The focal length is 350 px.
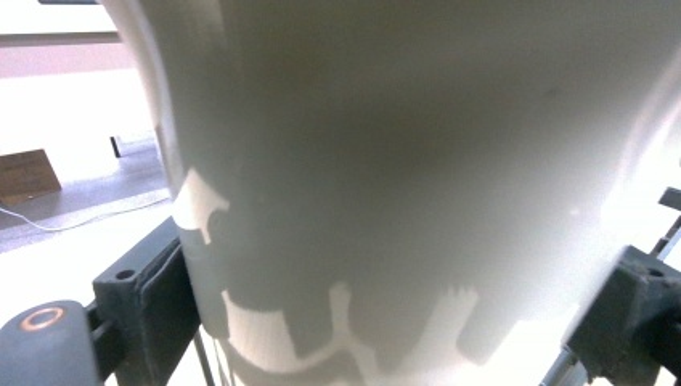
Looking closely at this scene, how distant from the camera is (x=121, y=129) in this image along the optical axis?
141.5 cm

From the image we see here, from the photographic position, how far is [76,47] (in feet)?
3.907

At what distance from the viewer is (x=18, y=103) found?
117.6 centimetres

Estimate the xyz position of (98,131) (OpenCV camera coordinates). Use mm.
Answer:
(-950, -242, 1366)

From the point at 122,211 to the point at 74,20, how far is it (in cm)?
70.9

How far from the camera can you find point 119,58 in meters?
1.282

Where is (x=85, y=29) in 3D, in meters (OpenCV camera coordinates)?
(-0.862, -0.554, 1.175)

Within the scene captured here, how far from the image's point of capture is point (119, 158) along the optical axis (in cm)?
181.4

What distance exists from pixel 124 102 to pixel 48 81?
236 mm

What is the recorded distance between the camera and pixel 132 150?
6.274 feet

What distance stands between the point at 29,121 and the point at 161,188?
525 millimetres

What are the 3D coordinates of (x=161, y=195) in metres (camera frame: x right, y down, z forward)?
(-0.796, 0.015, 1.555)

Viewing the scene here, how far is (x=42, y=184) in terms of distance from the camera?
1.490 meters

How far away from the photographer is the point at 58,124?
127.4cm

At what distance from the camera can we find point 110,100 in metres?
1.336
